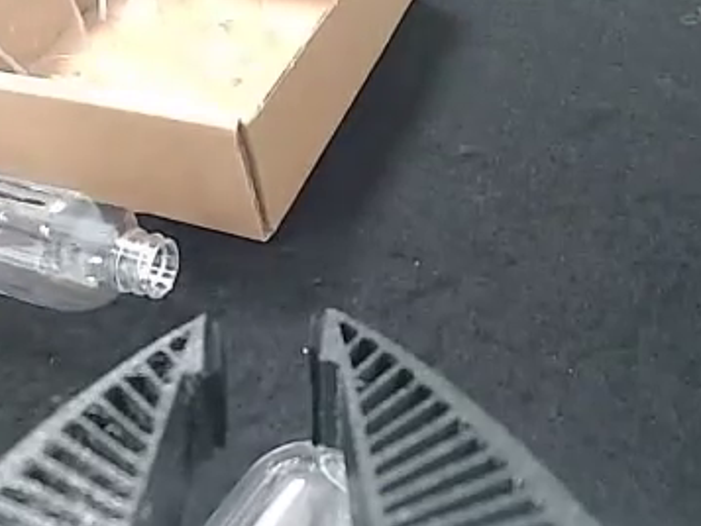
Q1. How far off is the cardboard box at (256, 167) from pixel (191, 120)?
A1. 23 mm

Q2. i need the depth for the cardboard box at (256, 167)
A2. 252 mm

Q3. Estimate how far from the lens pixel (568, 281) is.
A3. 254 mm

Q4. From the camera's viewpoint, is pixel (266, 311) closer in than pixel (160, 28)?
A4. yep

Q5. So how far away from us is pixel (698, 493) in this picture?
A5. 212 mm

Q6. Camera-to-pixel (118, 159) range?
A6. 275 mm

